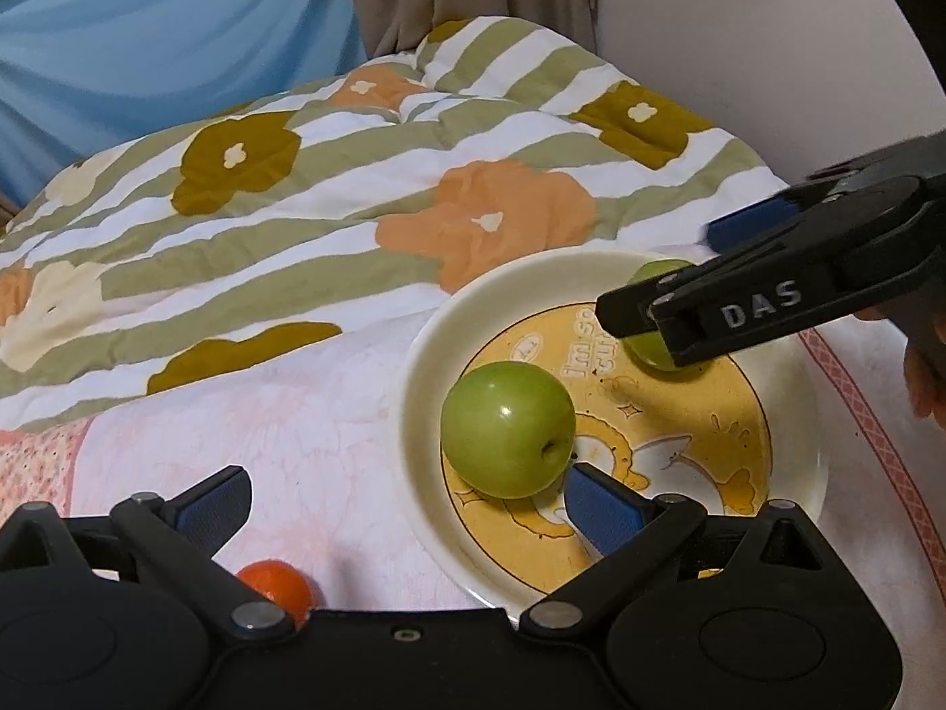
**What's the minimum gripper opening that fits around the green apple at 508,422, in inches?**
2 inches

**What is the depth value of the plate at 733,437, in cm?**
20 centimeters

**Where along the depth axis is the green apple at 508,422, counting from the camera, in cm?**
18 centimeters

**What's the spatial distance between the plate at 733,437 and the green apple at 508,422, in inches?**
5 inches

